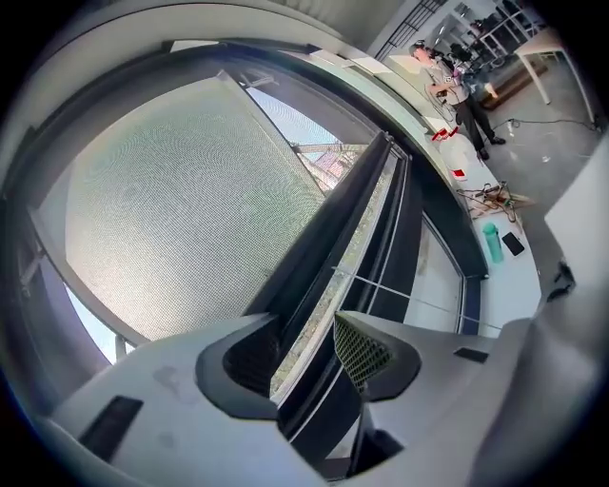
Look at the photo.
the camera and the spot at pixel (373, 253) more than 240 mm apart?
no

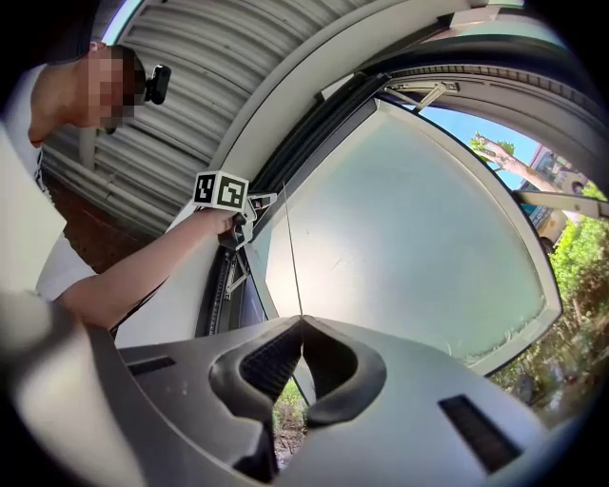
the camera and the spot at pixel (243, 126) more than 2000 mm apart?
no

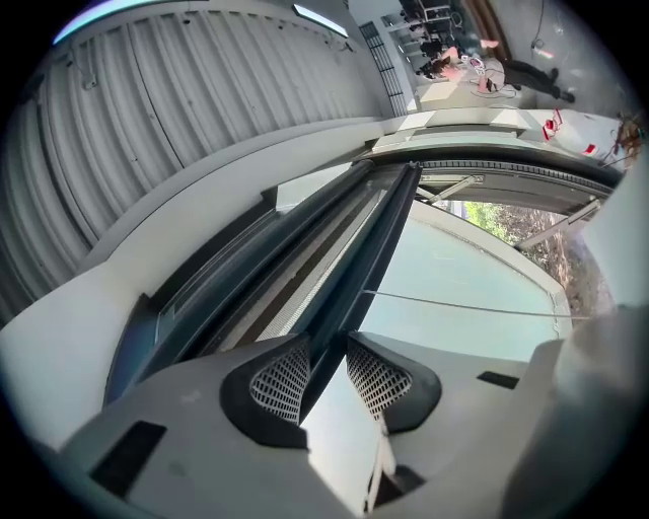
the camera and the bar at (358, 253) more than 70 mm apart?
yes

